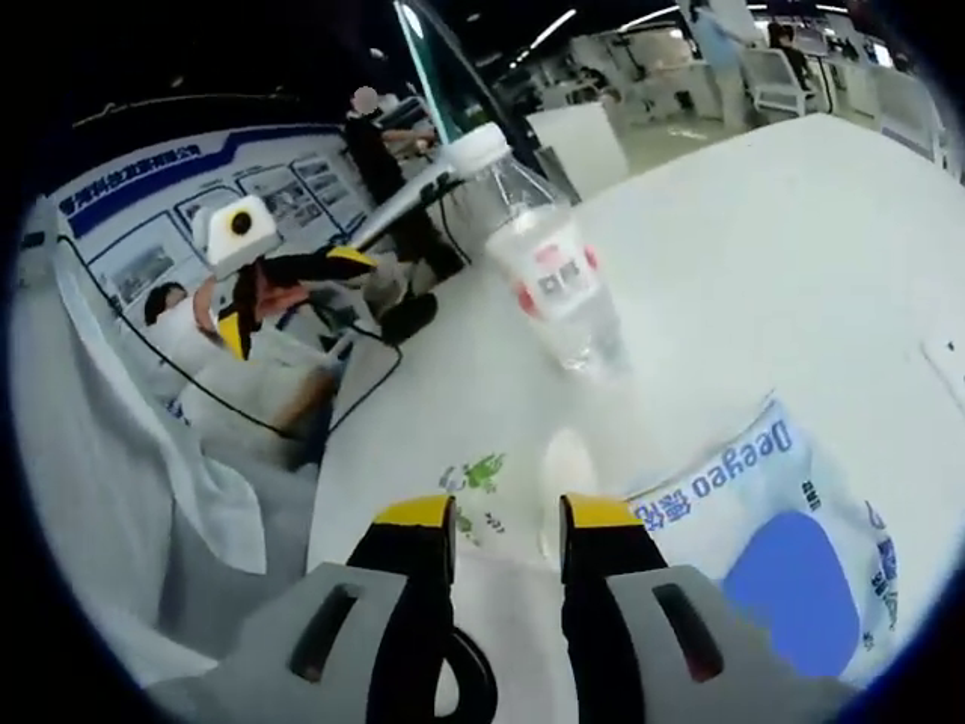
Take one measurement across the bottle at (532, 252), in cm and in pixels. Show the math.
Actual span ≈ 4.9 cm
Edge pixels: (499, 269), (579, 229)
Span in pixels = sqrt((579 - 499)^2 + (269 - 229)^2) = 89 px
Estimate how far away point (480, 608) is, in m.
0.15
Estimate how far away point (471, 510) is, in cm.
13.6
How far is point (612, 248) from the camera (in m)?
0.32
